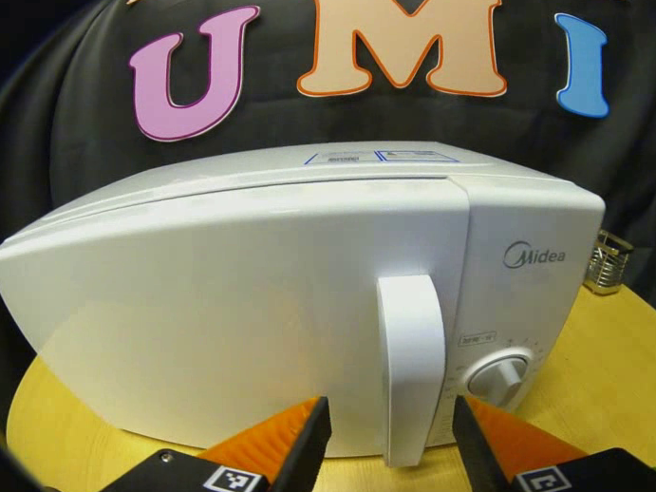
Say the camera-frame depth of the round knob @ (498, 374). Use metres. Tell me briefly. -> Roughly 0.120 m from the viewpoint.
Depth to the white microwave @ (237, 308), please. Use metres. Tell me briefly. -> Close to 0.117 m.
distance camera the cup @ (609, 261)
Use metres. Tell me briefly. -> Depth: 0.315 m.
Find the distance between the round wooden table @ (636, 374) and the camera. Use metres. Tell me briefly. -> Depth: 0.188 m.
